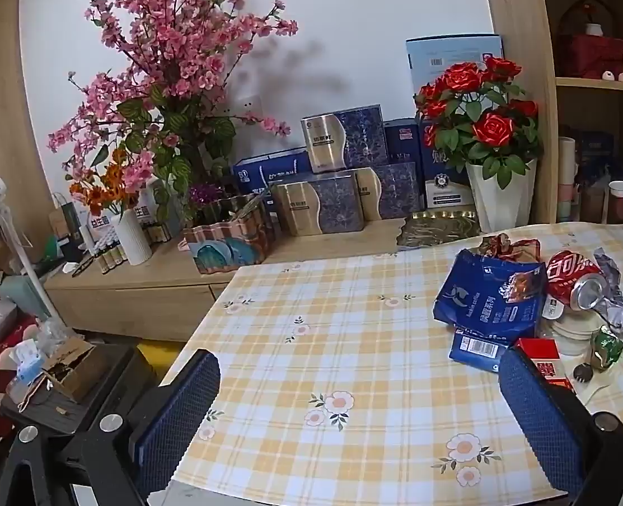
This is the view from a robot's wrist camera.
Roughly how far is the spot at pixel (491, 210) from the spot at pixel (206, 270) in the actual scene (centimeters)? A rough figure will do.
About 76 cm.
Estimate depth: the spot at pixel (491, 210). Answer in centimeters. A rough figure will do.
About 71 cm.
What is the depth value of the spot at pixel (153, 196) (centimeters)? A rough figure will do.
About 122 cm.
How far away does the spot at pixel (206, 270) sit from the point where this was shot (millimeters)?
About 943 mm.
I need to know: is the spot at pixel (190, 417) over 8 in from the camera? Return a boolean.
False
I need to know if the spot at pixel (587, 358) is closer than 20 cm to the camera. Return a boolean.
False
